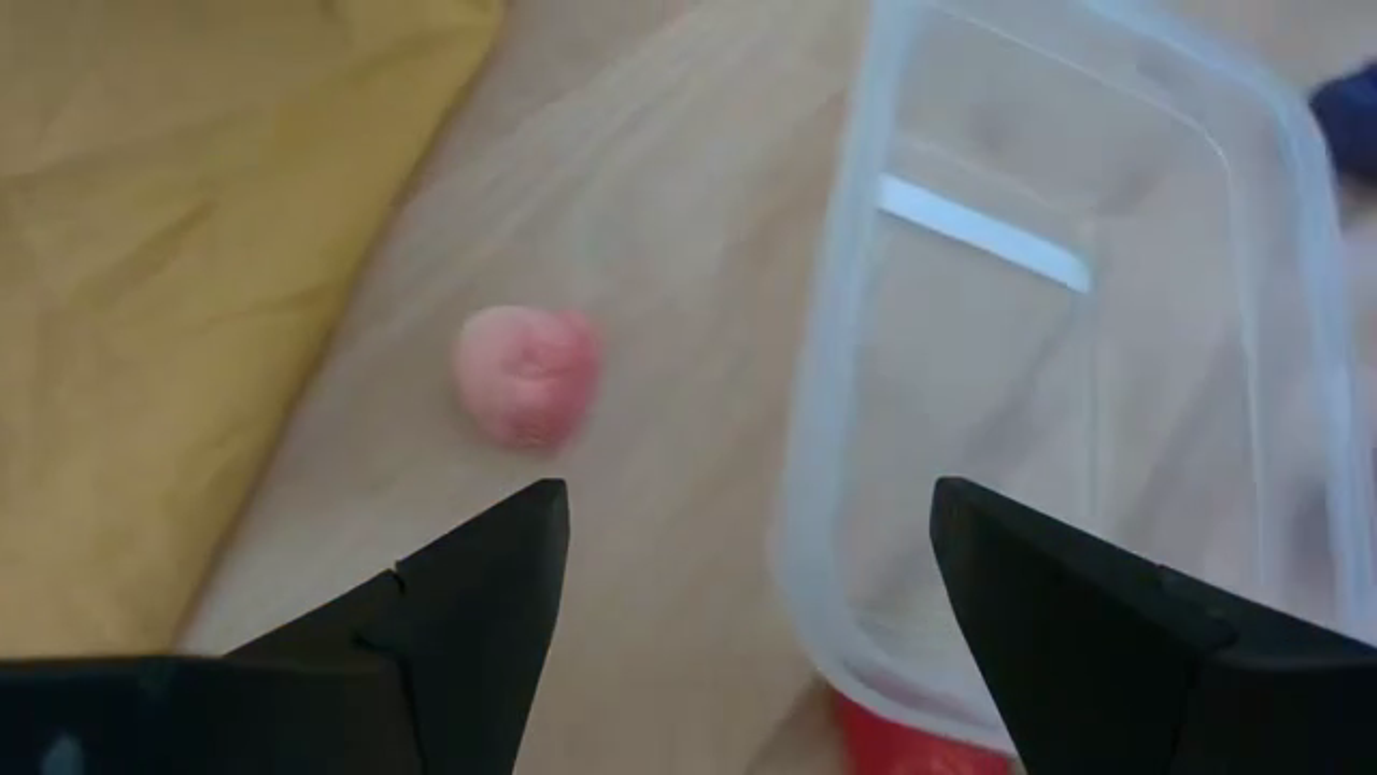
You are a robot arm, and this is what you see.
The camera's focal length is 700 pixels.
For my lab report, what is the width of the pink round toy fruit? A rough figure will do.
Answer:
To fit around the pink round toy fruit, the fingers should spread 3 cm.
